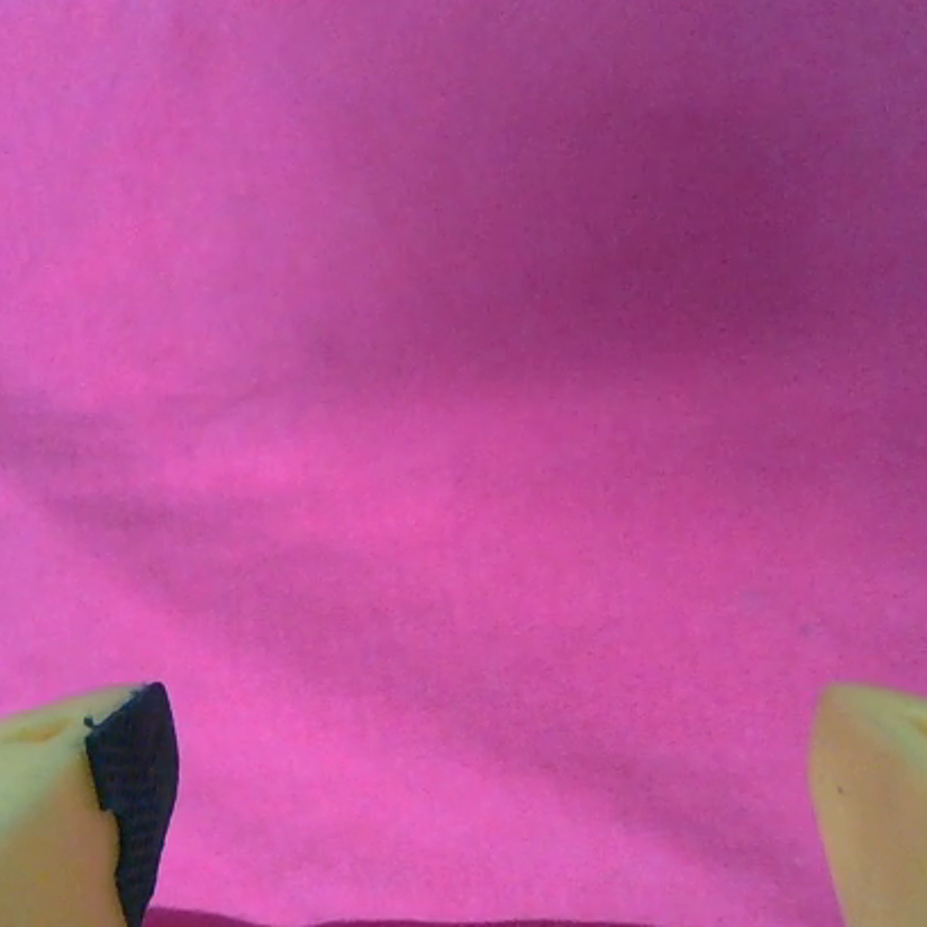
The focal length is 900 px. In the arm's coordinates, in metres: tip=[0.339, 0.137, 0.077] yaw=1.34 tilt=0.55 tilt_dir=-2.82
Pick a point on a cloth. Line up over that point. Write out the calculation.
Cloth: pixel (497, 313)
Spot straight below the gripper: (605, 595)
Gap right in the image ≈ -0.019 m
Gap up in the image ≈ 0.051 m
Image right, in the arm's axes = (cos(yaw), sin(yaw)) = (cos(1.34), sin(1.34)) = (0.229, 0.973)
Image up, in the arm's axes = (-sin(yaw), cos(yaw)) = (-0.973, 0.229)
Move = gap right × image right + gap up × image up = -0.019 × (0.229, 0.973) + 0.051 × (-0.973, 0.229) = (-0.054, -0.007) m
Goal = tip + move = (0.339, 0.137) + (-0.054, -0.007) = (0.285, 0.130) m
Distance to move = √((-0.054)² + (-0.007)²) = 0.054 m
Lined up already (within 0.02 m)? 0.054 ≥ 0.02, so no
